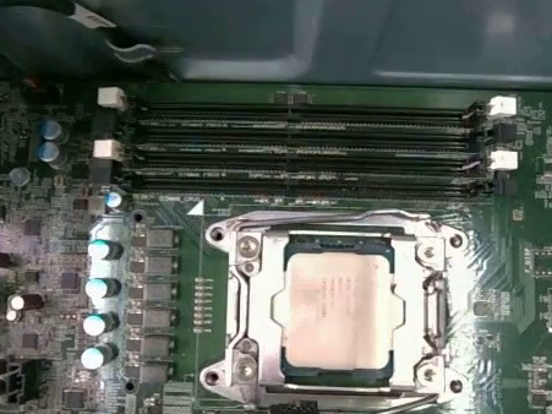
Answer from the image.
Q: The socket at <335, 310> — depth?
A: 7.1 inches
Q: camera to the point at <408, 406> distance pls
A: 7.1 inches
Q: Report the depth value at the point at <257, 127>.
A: 7.8 inches
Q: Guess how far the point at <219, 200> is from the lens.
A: 7.7 inches
